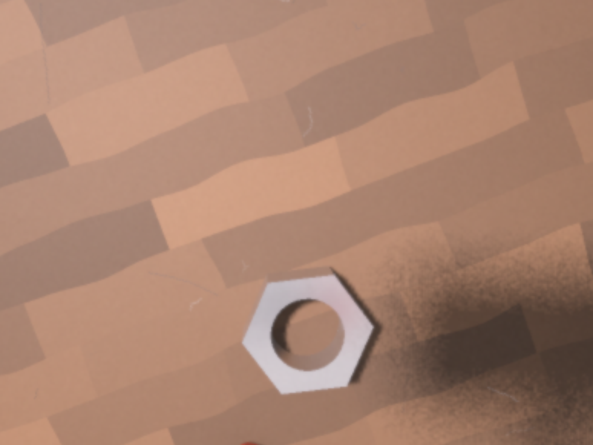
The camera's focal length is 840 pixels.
**Question:** Depth of the nut at (311, 365) from the viewer? (in centimetres)
**Answer:** 24.0

**Question:** Find the real distance, not the image one, between the surface at (199, 97) and the surface at (575, 200). (in centimetres)
**Answer:** 11.4

**Question:** Camera-to-surface at (321, 369) range? (in centimetres)
**Answer:** 23.5

**Question:** depth from camera for the surface at (431, 303)
(in centimetres)
**Answer:** 25.2

**Question:** Guess how far the surface at (199, 97) is from the lens. (in centimetres)
**Answer:** 24.2

**Question:** Find the real distance, not the image one, between the surface at (72, 19) and the nut at (311, 365). (in centimetres)
**Answer:** 12.1

**Question:** Give the depth of the surface at (141, 316) relative to the camera. (in centimetres)
**Answer:** 24.8

